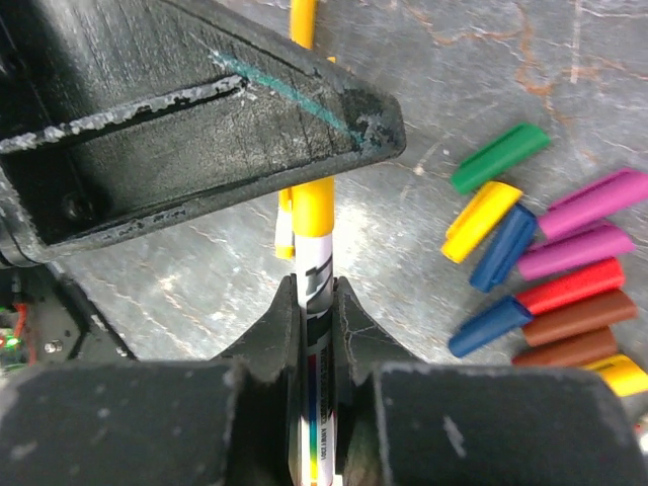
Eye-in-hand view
Question: Estimate how far from the lens the point at (543, 340) is. Roughly is fine.
Answer: About 0.17 m

Question: Estimate the distance from the camera to the point at (330, 63). Roughly is fine.
Answer: About 0.08 m

Question: From the camera, how far is the point at (384, 214)? Roughly is fine.
Answer: About 0.20 m

